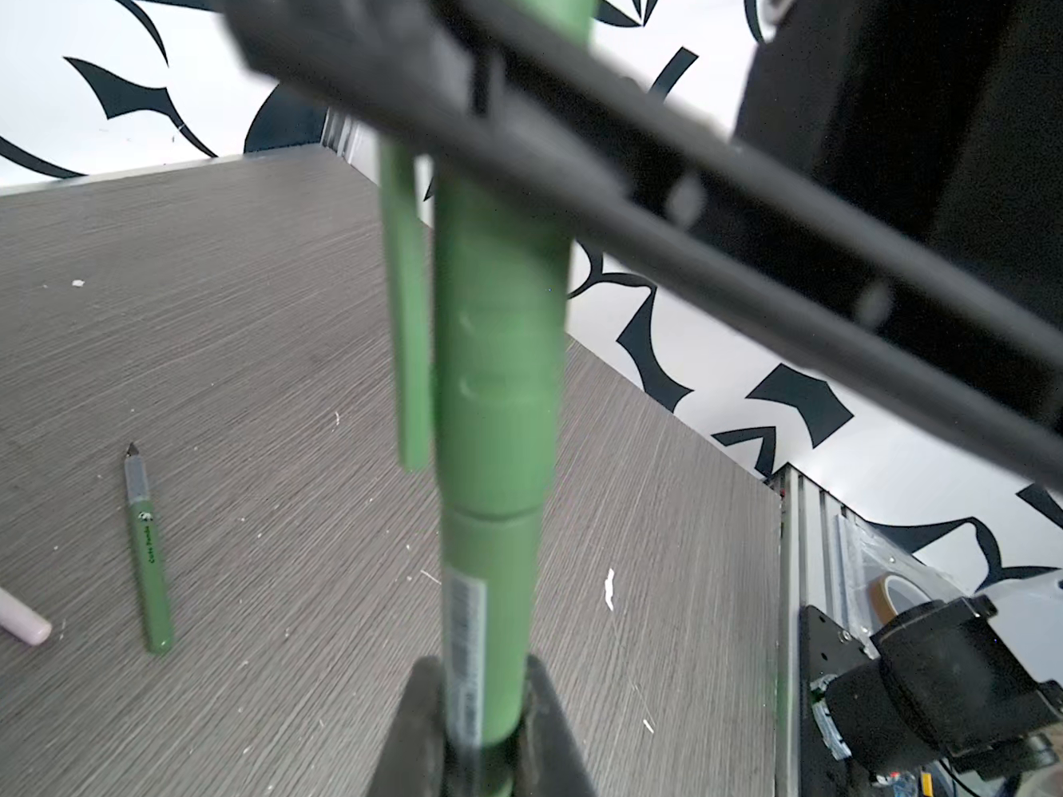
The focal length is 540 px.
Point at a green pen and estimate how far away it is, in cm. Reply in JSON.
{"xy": [142, 511], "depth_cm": 30.5}
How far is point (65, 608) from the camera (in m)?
0.266
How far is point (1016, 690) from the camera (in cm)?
31.2
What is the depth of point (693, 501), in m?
0.557
